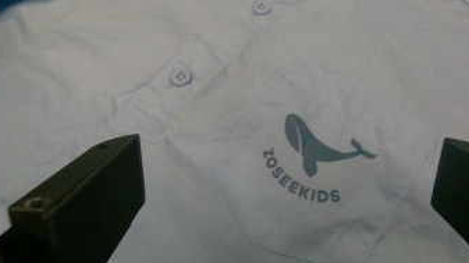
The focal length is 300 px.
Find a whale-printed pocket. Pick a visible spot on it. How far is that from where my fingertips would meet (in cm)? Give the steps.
Where the fingertips would meet: pixel (281, 140), depth ≈ 11.2 cm
Whale-printed pocket: pixel (318, 159), depth ≈ 15.2 cm
Ahead = object depth - fingertip depth = 15.2 - 11.2 = 4.0 cm
Right of the fingertips ≈ 2.2 cm
Down from the fingertips ≈ 1.2 cm
Total distance = √(ahead² + right² + down²) = √(4.0² + 2.2² + 1.2²) = 4.7 cm
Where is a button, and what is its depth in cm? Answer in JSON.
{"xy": [180, 77], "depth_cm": 17.9}
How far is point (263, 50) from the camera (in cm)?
18.9
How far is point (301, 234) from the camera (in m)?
0.13
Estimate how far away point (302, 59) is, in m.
0.18
